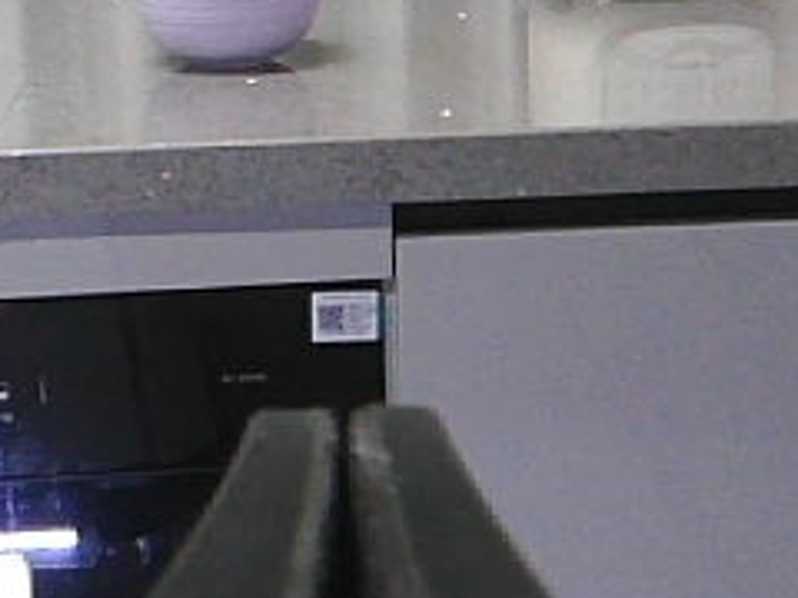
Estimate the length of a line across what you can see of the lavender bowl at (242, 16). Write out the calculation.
Physical span ≈ 10.9 cm
Endpoints: (144, 16), (310, 16)
Apparent span = 310 - 144 = 166 px
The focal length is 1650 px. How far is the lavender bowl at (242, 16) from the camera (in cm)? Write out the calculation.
Depth = focal length × physical span / apparent span = 1650 × 10.9 / 166 = 108.3 cm
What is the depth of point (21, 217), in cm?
91.5
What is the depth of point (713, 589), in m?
0.999
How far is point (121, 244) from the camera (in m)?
0.926
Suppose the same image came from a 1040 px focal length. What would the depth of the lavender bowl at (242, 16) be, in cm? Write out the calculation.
Depth = focal length × physical span / apparent span = 1040 × 10.9 / 166 = 68.3 cm
